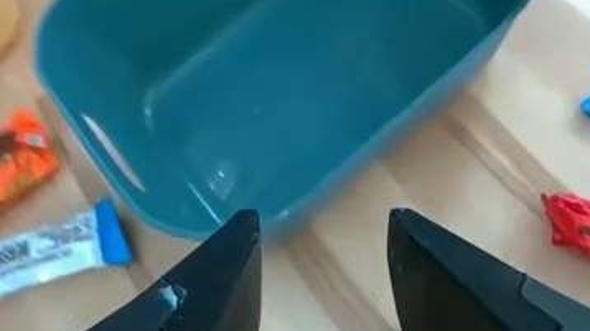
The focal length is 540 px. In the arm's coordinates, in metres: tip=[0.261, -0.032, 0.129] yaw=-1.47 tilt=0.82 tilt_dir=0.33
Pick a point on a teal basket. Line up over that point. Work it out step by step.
Teal basket: at (307, 37)
Where the gripper would land: (388, 318)
Offset right in the picture ≈ -0.031 m
Offset up in the picture ≈ 0.144 m
Picture right, in the arm's axes = (cos(yaw), sin(yaw)) = (cos(-1.47), sin(-1.47)) = (0.101, -0.995)
Picture up, in the arm's axes = (-sin(yaw), cos(yaw)) = (0.995, 0.101)
Move = offset right · picture right + offset up · picture up = -0.031 · (0.101, -0.995) + 0.144 · (0.995, 0.101) = (0.140, 0.045) m
New position = tip + move = (0.261, -0.032) + (0.140, 0.045) = (0.401, 0.013) m
Length of the move = √(0.140² + 0.045²) = 0.147 m
Lined up before moving (within 0.02 m)? 0.147 ≥ 0.02, so no
